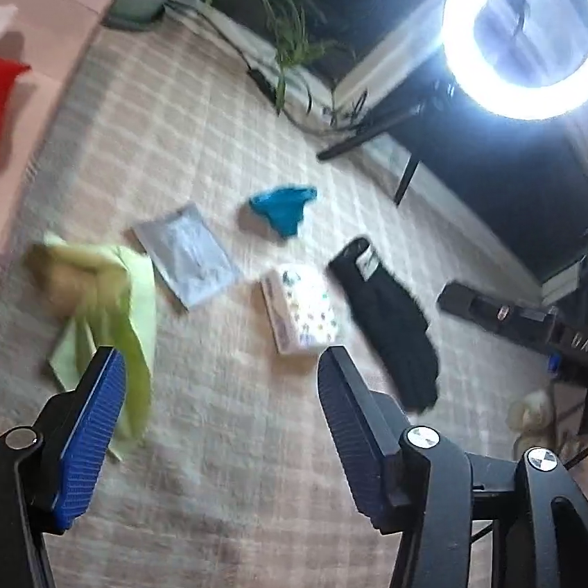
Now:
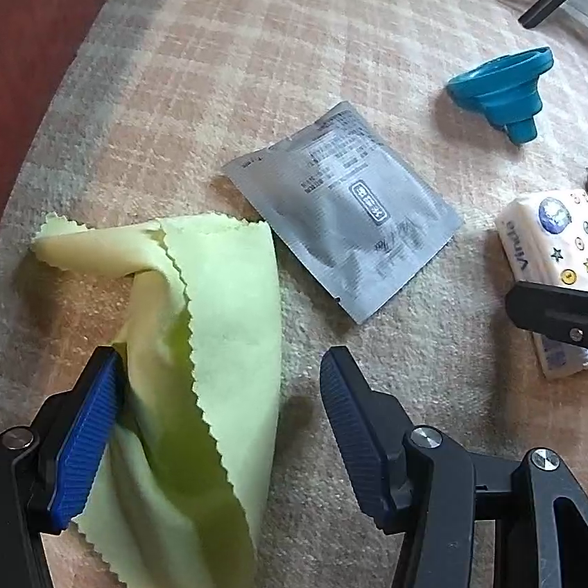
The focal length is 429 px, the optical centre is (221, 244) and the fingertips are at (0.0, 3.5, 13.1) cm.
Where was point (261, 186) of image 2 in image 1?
[148, 238]
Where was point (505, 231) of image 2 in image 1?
[264, 281]
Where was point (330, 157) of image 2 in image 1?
[182, 231]
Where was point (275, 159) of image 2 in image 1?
[157, 226]
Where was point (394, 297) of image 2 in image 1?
[203, 301]
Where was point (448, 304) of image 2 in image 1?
[229, 310]
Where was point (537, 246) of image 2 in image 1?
[279, 290]
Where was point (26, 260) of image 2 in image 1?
[33, 252]
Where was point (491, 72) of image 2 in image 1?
[276, 198]
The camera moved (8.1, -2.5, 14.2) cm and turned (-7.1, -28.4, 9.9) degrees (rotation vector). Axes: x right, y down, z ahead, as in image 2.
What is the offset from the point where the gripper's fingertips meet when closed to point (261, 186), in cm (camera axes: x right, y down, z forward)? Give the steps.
Same point in image 1: (148, 238)
Lens distortion: small
Corrected for the turn = (148, 238) rotated by (7.1, 28.4, -9.9) degrees = (361, 176)
Shift in x = 361 - 261 = 100 px
Pixels from centre = 361 - 221 = 140 px
Depth = (focal length * move right - pixels from centre * move ahead) / shift = (429 * 8.1 - 140 * 14.2) / 100 = (3474.9 - 1988) / 100 = 1486.9 / 100 = 14.9 cm
Right of the camera = (x - centre x) * depth / focal length = (261 - 221) * 14.9 / 429 = 1.4 cm
Down from the camera = (y - centre y) * depth / focal length = (186 - 244) * 14.9 / 429 = -2.0 cm
Offset = (right, down, depth) - fingertips = (1.4, -2.0, 14.9) - (0.0, 3.5, 13.1) = (1.4, -5.5, 1.8) cm
If I closed now, would that point be between the fingertips? no
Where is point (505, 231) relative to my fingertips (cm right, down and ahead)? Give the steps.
Same point in image 1: (264, 281)
Lens distortion: too large to triangulate
Depth by eye: about 14.8 cm
Right of the camera: about 11.7 cm
Down from the camera: about -0.6 cm
Offset = (right, down, depth) - fingertips = (11.7, -0.6, 14.8) - (0.0, 3.5, 13.1) = (11.7, -4.1, 1.7) cm
If I closed now, would that point be between the fingertips? no
